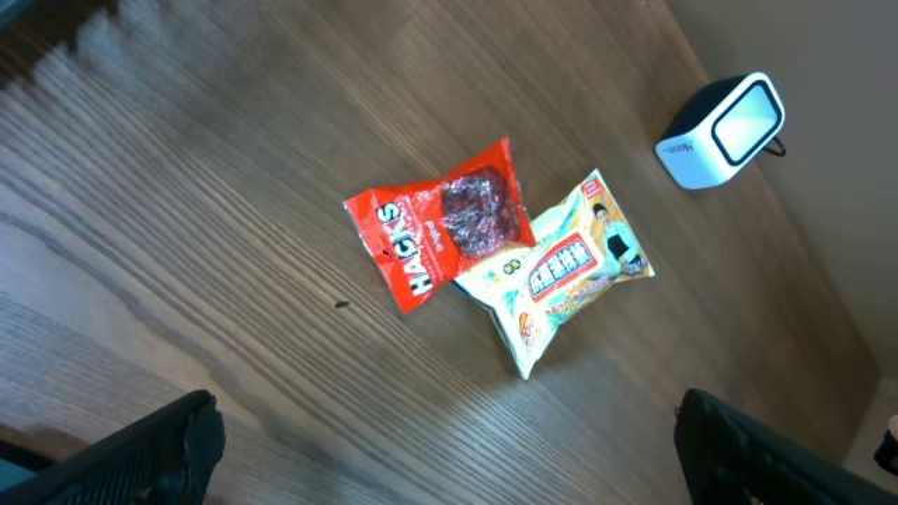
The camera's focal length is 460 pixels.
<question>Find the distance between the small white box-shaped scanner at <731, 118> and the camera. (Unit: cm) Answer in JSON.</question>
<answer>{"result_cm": 51.9}</answer>
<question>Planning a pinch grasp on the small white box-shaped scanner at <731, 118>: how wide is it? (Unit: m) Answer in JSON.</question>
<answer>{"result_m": 0.101}</answer>
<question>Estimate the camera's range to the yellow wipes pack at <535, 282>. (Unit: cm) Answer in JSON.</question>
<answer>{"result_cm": 46.9}</answer>
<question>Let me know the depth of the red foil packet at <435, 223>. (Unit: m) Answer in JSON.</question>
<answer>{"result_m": 0.409}</answer>
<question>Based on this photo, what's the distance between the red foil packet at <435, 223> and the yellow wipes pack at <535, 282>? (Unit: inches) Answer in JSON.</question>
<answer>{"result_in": 5.1}</answer>
